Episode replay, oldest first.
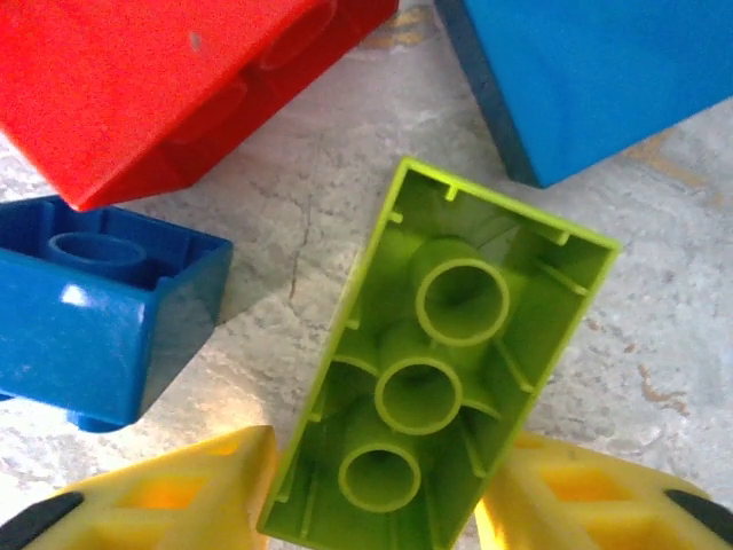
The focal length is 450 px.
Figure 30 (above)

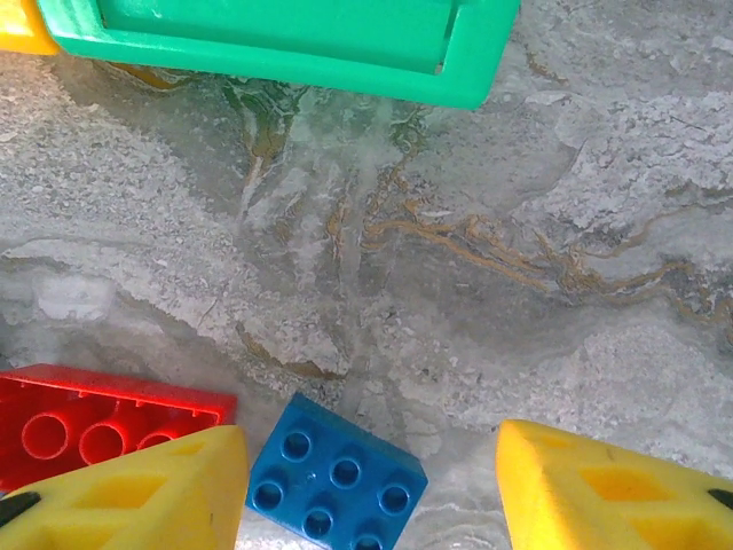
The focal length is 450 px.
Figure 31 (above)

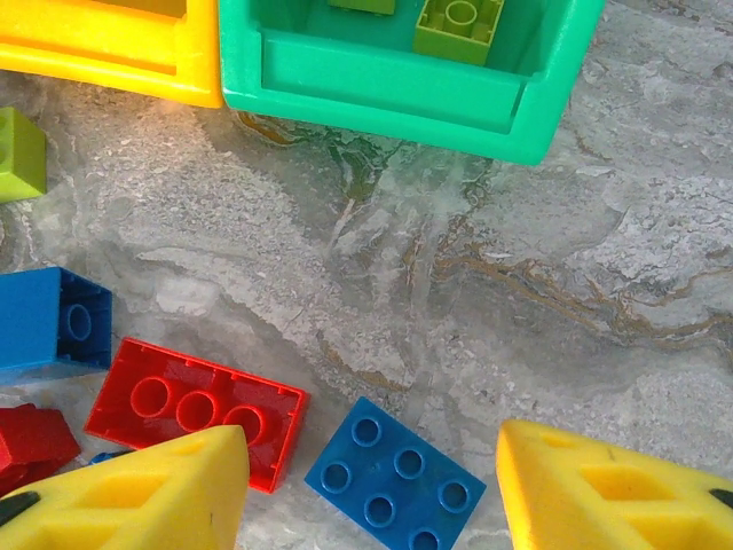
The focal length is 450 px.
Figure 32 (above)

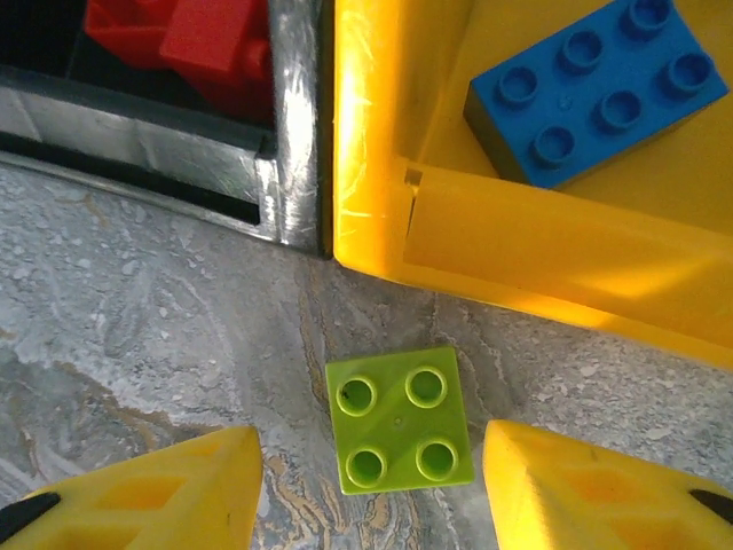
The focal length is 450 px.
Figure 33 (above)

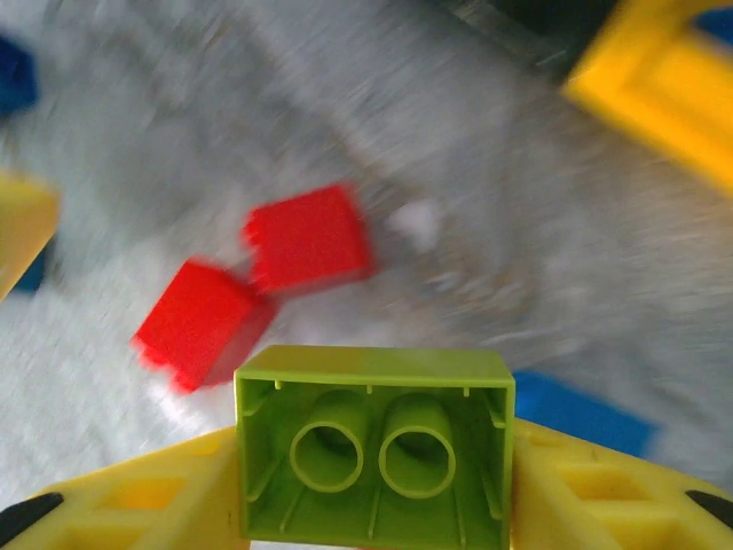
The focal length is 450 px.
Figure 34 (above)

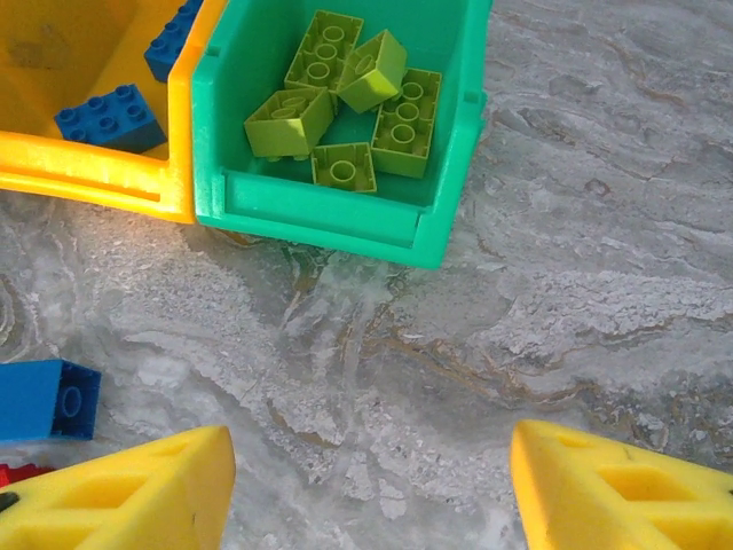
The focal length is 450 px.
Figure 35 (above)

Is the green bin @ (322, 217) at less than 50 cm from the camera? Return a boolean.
true
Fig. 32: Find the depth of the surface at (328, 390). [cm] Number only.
16.4
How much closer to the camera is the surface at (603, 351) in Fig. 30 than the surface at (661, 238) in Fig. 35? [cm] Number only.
16.3
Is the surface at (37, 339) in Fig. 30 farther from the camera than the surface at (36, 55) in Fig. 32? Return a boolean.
false
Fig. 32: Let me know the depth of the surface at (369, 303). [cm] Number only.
17.4
